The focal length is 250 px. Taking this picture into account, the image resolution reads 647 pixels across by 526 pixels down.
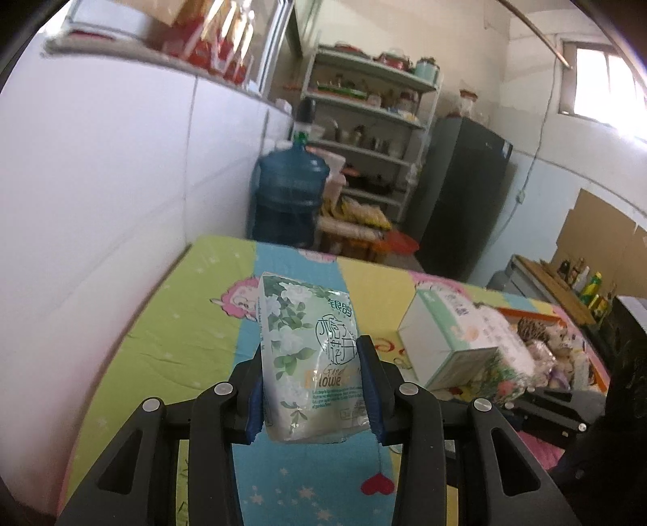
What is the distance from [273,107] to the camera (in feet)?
2.652

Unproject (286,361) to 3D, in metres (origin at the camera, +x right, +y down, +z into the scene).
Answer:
(-0.012, 0.032, 0.092)

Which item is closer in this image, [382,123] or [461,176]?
[461,176]

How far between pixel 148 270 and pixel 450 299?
13.96 inches

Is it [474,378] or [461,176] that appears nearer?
[474,378]

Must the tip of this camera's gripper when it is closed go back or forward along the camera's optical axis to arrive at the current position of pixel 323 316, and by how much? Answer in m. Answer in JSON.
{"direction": "back", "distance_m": 0.021}

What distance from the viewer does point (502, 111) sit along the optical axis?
1576 mm

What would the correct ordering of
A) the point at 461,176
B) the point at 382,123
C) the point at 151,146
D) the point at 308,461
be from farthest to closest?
the point at 382,123
the point at 461,176
the point at 151,146
the point at 308,461

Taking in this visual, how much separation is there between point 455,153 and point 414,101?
2.135 ft

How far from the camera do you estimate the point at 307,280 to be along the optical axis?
1.095ft

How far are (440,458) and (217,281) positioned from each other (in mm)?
295

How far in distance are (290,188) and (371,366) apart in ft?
2.781

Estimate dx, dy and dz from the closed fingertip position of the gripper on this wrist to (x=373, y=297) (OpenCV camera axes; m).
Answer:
(0.073, -0.008, 0.201)

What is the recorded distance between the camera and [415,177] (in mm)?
1724

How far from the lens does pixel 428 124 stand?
59.35 inches

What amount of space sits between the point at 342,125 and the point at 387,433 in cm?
221.8

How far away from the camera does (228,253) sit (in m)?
0.348

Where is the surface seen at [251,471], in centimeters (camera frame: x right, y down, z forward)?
(-4.7, 13.4, 12.9)

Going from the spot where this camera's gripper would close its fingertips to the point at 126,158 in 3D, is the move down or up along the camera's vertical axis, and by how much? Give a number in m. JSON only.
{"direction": "up", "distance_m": 0.149}

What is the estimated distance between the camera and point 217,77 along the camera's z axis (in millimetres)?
286

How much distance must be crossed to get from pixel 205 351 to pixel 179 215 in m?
0.227

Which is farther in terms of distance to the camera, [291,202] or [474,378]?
[291,202]

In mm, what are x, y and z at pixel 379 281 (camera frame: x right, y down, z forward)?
(90, 7, 369)

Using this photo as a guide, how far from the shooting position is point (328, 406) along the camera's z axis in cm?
9.1

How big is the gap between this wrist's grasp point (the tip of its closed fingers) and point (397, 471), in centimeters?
13.1

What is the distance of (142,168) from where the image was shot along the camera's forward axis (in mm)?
200

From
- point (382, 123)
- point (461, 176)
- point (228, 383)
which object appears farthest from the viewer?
point (382, 123)
